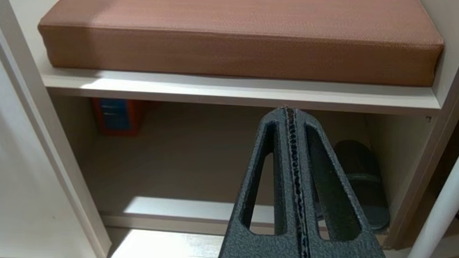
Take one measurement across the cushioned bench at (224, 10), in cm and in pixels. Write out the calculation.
True size ≈ 65.8 cm
Opposite edges: (57, 2), (432, 22)
Size in pixels = √((432 − 57)² + (22 − 2)²) = 376 px
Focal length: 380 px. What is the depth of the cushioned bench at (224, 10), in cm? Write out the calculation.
Depth = focal length × true size ÷ size in pixels = 380 × 65.8 ÷ 376 = 66.5 cm
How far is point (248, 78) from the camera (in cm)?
67.4
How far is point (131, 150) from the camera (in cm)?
103.9
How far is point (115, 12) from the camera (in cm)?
65.6
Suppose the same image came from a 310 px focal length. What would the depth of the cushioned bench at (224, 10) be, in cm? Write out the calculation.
Depth = focal length × true size ÷ size in pixels = 310 × 65.8 ÷ 376 = 54.2 cm
